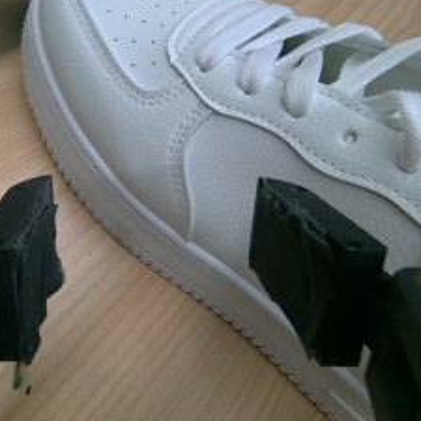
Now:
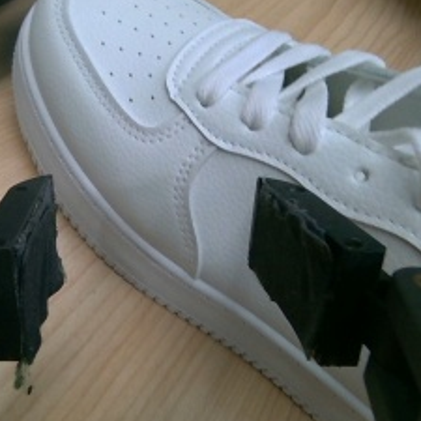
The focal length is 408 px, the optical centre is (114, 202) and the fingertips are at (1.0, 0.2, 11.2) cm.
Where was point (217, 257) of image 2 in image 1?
[209, 217]
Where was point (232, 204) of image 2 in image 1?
[226, 166]
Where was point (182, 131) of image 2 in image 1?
[180, 95]
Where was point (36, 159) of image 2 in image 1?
[40, 125]
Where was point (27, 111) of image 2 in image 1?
[34, 78]
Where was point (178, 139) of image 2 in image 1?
[176, 102]
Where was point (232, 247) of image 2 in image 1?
[224, 209]
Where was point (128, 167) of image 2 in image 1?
[126, 128]
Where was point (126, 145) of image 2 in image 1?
[126, 107]
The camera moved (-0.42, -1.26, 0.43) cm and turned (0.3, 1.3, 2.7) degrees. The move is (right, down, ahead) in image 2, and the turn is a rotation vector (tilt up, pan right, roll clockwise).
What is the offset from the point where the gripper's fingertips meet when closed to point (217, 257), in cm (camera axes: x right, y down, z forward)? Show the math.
Match in image 1: (209, 217)
Lens distortion: small
Corrected for the turn = (209, 217) rotated by (-0.3, -1.3, -2.7) degrees = (200, 215)
Shift in y = 215 - 257 = -42 px
Pixels from centre = 215 - 202 = 13 px
Depth = (focal length * move down - pixels from centre * move ahead) / shift = (408 * (-1.26) - 13 * 0.43) / (-42) = (-514.08 - 5.59) / (-42) = -519.67 / (-42) = 12.4 cm
Right of the camera = (x - centre x) * depth / focal length = (217 - 114) * 12.4 / 408 = 3.1 cm
Down from the camera = (y - centre y) * depth / focal length = (257 - 202) * 12.4 / 408 = 1.7 cm
From the fingertips = (right, down, depth) - fingertips = (3.1, 1.7, 12.4) - (1.0, 0.2, 11.2) = (2.1, 1.5, 1.2) cm
Between the fingers? maybe
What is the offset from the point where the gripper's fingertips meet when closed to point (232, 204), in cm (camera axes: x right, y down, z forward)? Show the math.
Match in image 1: (226, 166)
Lens distortion: small
Corrected for the turn = (226, 166) rotated by (-0.3, -1.3, -2.7) degrees = (214, 163)
Shift in y = 163 - 204 = -41 px
Pixels from centre = 163 - 202 = -39 px
Depth = (focal length * move down - pixels from centre * move ahead) / shift = (408 * (-1.26) - (-39) * 0.43) / (-41) = (-514.08 - (-16.77)) / (-41) = -497.31 / (-41) = 12.1 cm
Right of the camera = (x - centre x) * depth / focal length = (232 - 114) * 12.1 / 408 = 3.5 cm
Down from the camera = (y - centre y) * depth / focal length = (204 - 202) * 12.1 / 408 = 0.1 cm
From the fingertips = (right, down, depth) - fingertips = (3.5, 0.1, 12.1) - (1.0, 0.2, 11.2) = (2.5, -0.1, 0.9) cm
Between the fingers? maybe
